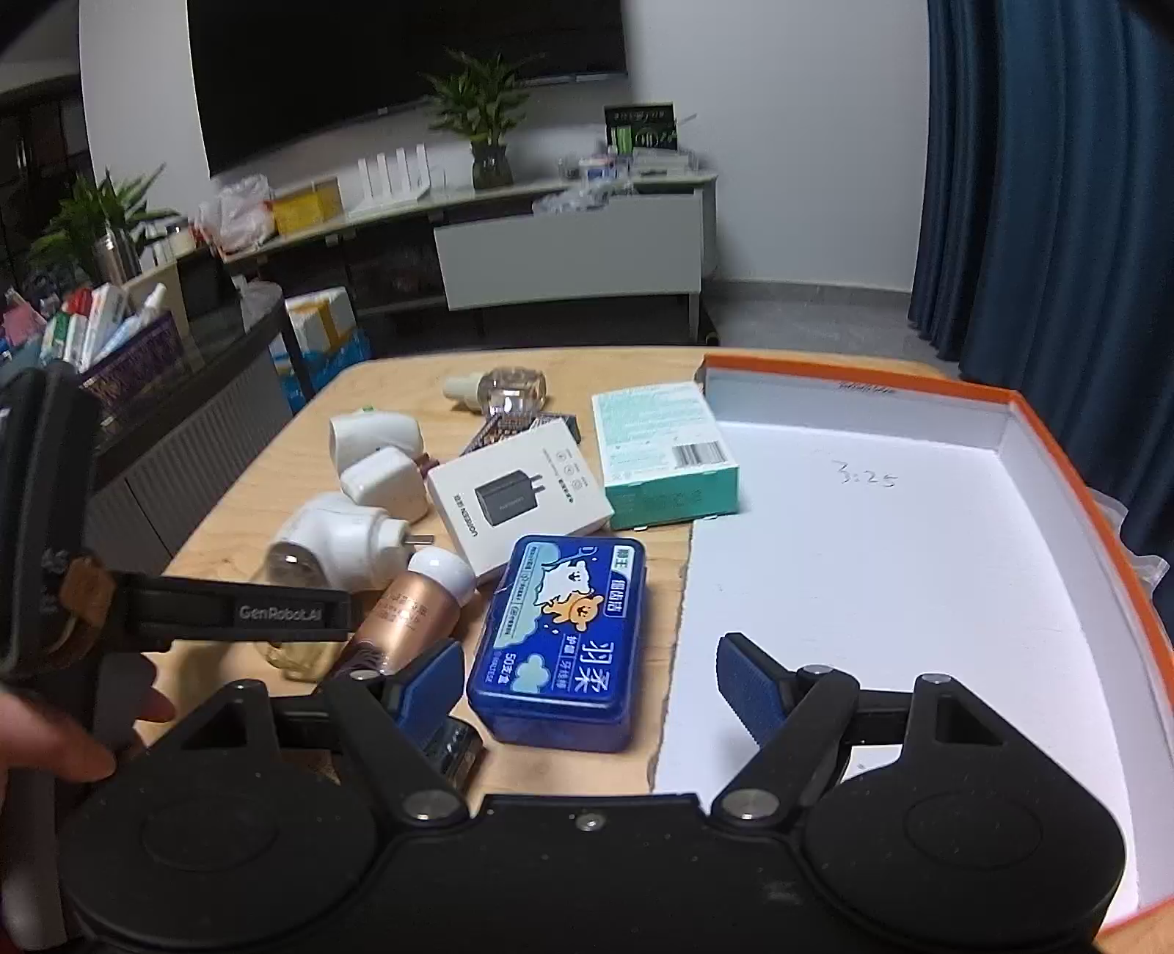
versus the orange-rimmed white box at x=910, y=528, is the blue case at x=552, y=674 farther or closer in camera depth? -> closer
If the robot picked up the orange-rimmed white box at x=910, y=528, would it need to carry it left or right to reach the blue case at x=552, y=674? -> left
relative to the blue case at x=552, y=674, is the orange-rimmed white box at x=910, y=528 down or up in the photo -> up
